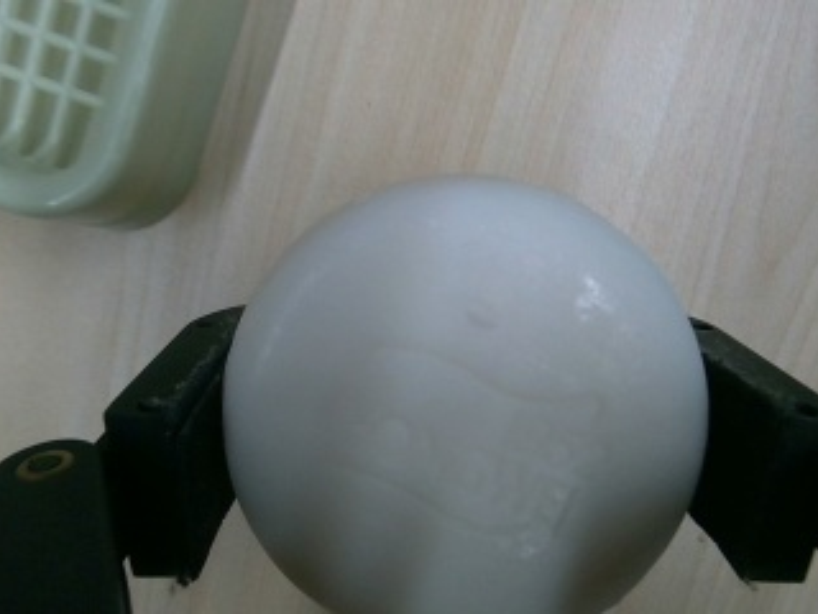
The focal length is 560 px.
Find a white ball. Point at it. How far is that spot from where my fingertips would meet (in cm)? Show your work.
Where the fingertips would meet: at (443, 344), depth ≈ 11.4 cm
White ball: at (466, 390), depth ≈ 6.5 cm
Ahead = object depth − fingertip depth = 6.5 − 11.4 = -4.9 cm
Right of the fingertips ≈ -0.1 cm
Down from the fingertips ≈ 0.2 cm
Distance = √(ahead² + right² + down²) = √((-4.9)² + (-0.1)² + 0.2²) = 4.9 cm
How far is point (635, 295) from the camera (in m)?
0.068
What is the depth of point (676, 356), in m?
0.069
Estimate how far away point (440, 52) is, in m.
0.134
